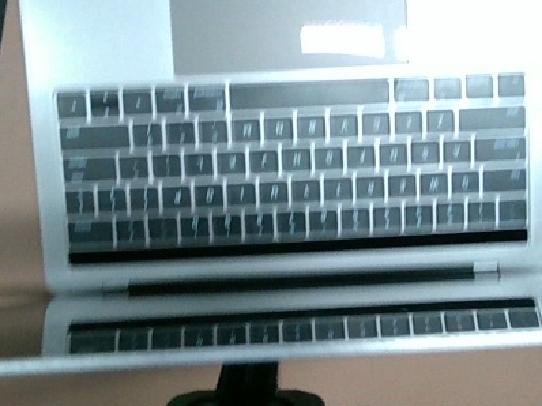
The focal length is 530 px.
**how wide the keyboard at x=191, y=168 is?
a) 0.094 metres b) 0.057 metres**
a

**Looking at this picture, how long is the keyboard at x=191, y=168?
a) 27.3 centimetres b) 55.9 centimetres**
a

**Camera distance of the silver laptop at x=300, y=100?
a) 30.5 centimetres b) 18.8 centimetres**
a

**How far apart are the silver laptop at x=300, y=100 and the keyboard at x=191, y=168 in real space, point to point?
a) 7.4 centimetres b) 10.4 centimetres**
a

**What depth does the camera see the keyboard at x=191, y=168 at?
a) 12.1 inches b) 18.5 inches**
a

